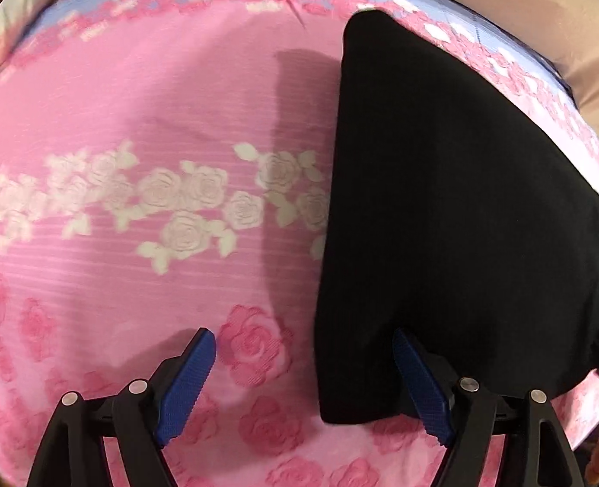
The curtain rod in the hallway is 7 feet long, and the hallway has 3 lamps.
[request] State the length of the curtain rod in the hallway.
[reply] 7 feet
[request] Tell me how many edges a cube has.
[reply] A cube has 12 edges.
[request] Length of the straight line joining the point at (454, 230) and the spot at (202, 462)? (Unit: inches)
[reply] 6.7 inches
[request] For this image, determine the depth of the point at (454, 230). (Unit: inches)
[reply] 4.3 inches
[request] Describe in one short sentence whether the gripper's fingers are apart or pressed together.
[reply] The gripper's fingers are apart.
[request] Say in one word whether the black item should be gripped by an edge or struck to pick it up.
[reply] Edge
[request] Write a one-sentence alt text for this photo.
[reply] A piece of black cloth lies on pink rose-patterned fabric, with two blue-padded gripper fingers in the foreground.
